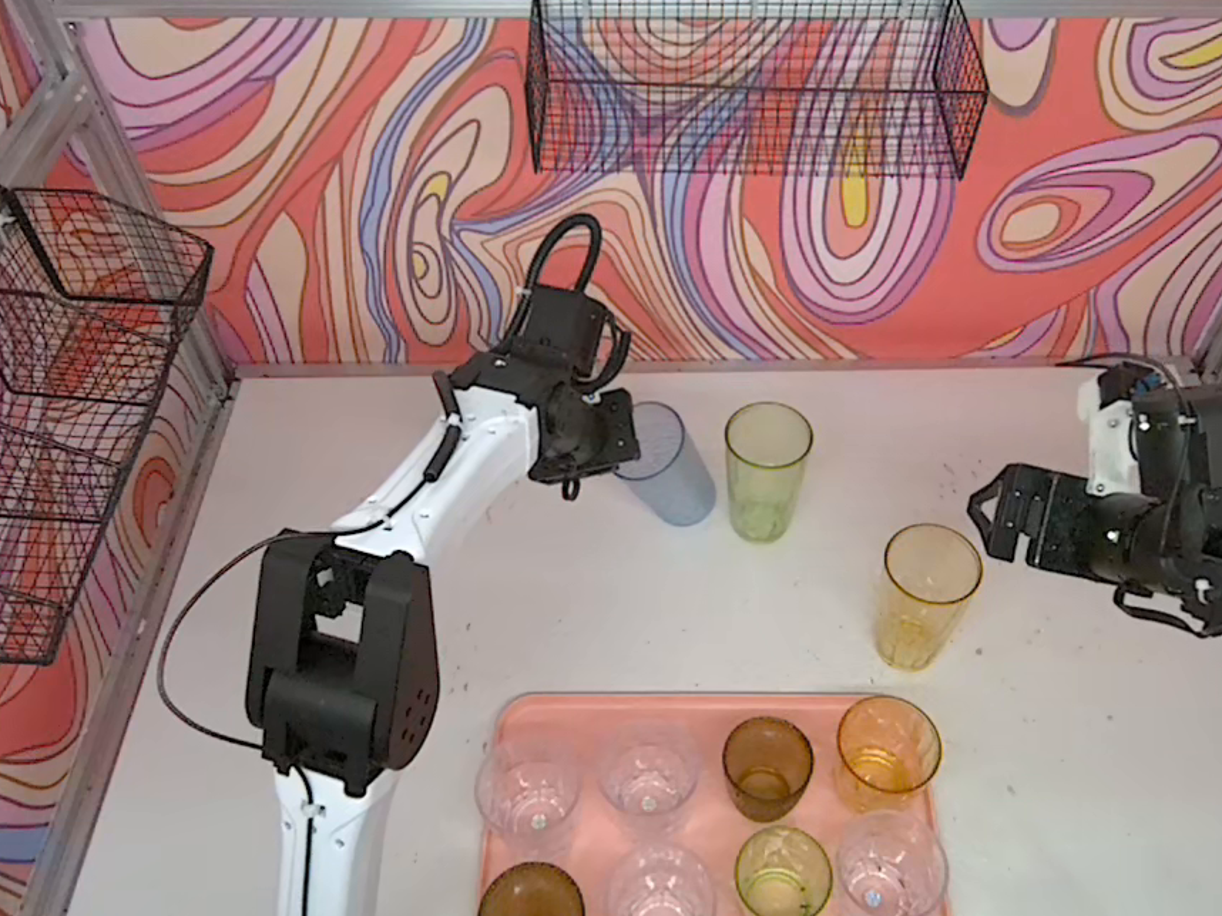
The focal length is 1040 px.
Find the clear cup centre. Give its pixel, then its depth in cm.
(893, 875), 85.3 cm
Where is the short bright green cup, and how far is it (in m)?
(782, 862), 0.846 m
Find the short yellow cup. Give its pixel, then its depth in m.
(888, 750), 0.917 m
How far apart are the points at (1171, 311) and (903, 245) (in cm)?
34.4
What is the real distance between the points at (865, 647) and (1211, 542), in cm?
45.9
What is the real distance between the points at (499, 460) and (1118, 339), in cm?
88.0
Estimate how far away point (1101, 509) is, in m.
0.68
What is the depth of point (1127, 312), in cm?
123.0
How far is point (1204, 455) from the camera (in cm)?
57.5
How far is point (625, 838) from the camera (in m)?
0.88
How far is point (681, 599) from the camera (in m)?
1.09
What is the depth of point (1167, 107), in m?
1.03
